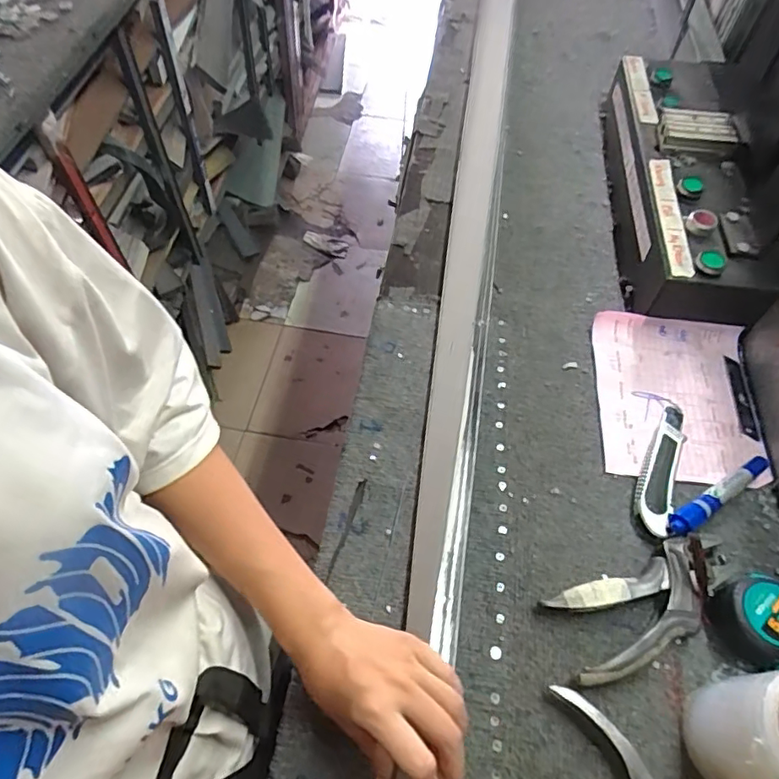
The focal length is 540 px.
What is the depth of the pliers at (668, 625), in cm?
44.8
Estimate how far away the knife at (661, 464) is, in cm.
51.9
